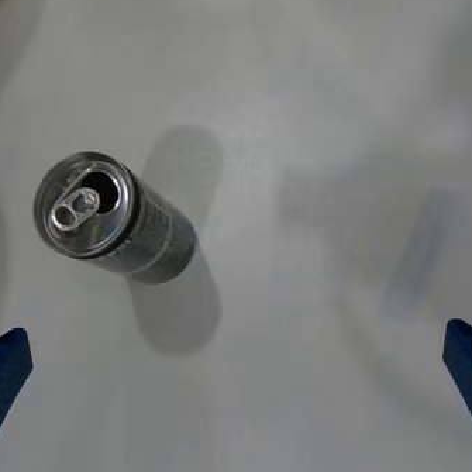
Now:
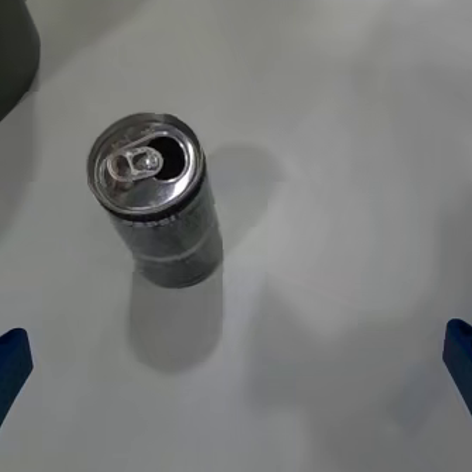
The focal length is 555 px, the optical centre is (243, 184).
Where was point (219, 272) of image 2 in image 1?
[198, 250]
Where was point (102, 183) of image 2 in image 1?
[56, 236]
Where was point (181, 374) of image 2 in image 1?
[201, 350]
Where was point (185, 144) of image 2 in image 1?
[110, 171]
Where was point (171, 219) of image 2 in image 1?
[126, 242]
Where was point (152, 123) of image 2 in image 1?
[76, 164]
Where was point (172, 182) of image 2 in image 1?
[114, 211]
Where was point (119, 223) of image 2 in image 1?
[88, 261]
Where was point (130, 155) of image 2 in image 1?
[68, 203]
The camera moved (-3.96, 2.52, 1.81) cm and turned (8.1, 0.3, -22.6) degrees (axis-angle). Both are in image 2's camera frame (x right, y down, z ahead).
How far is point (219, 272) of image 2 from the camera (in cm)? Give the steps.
In image 1: (198, 250)
Lens distortion: small
Without the rotation = (198, 250) rotated by (-8.1, -0.3, 22.6) degrees = (156, 306)
Parallax in x = 156 - 219 = -63 px
Pixels from centre = 156 - 243 = -87 px
Depth = (focal length * move right - pixels from centre * move ahead) / parallax = (555 * (-3.96) - (-87) * 1.81) / (-63) = (-2197.8 - (-157.47)) / (-63) = -2040.33 / (-63) = 32.4 cm
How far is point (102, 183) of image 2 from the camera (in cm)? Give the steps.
In image 1: (56, 236)
Lens distortion: small
Without the rotation = (56, 236) rotated by (-8.1, -0.3, 22.6) degrees = (29, 236)
Parallax in x = 29 - 102 = -73 px
Pixels from centre = 29 - 243 = -214 px
Depth = (focal length * move right - pixels from centre * move ahead) / parallax = (555 * (-3.96) - (-214) * 1.81) / (-73) = (-2197.8 - (-387.34)) / (-73) = -1810.46 / (-73) = 24.8 cm
